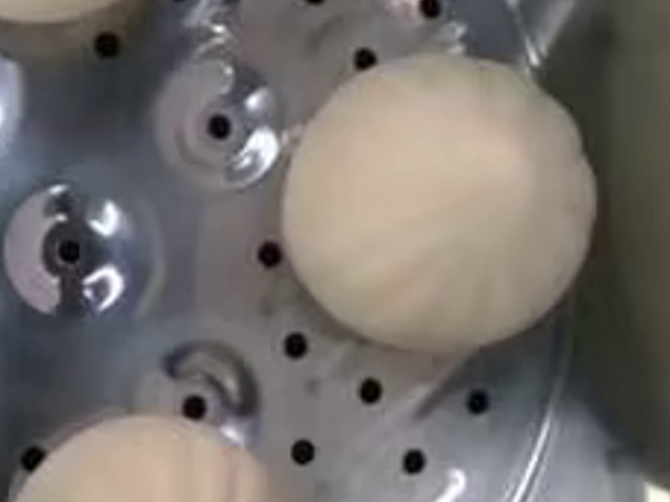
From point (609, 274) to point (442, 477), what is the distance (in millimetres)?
66

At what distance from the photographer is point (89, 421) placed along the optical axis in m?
0.234

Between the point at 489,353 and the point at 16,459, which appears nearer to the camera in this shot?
the point at 16,459

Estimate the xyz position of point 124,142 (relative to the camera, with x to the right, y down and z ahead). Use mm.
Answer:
(-53, -27, 241)

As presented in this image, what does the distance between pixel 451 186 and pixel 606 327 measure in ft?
0.173

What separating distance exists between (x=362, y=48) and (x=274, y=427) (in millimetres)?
100

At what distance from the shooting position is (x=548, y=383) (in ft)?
0.855

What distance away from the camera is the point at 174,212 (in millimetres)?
242

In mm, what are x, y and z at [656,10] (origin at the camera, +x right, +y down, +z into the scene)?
(65, -50, 227)

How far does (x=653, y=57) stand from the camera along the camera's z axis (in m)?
0.229

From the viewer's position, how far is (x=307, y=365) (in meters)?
0.251

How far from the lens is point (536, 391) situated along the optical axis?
261 millimetres

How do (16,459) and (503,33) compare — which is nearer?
(16,459)

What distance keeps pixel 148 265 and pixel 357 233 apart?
5.3cm

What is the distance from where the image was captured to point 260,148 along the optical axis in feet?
0.819

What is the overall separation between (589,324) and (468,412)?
0.124ft

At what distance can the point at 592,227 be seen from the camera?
0.238 m

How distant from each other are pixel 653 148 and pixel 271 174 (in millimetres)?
86

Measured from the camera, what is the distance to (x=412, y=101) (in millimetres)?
231

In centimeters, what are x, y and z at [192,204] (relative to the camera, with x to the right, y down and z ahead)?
(-3.6, -1.2, 24.3)
